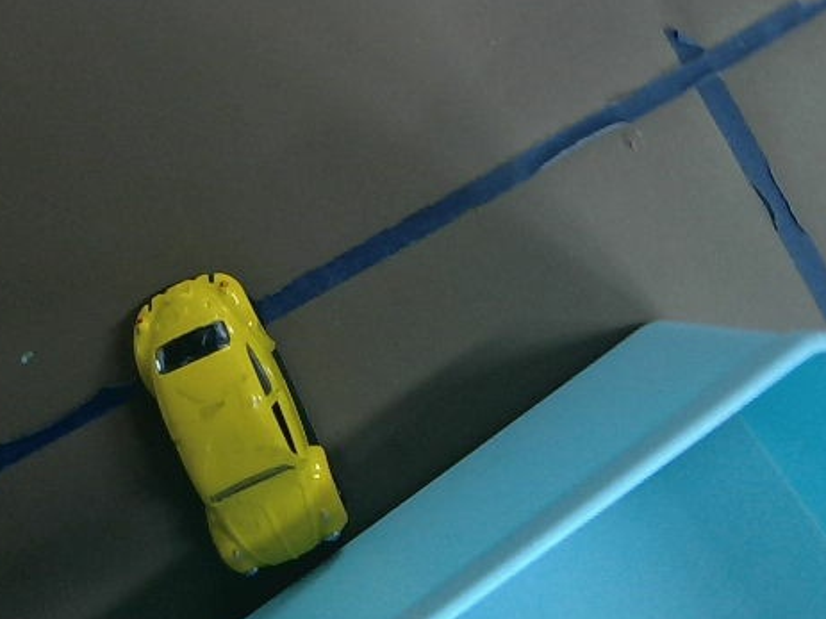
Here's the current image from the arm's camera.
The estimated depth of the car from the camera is 10.6 inches.
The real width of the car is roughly 1.7 inches.
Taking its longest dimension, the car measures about 4.0 inches.
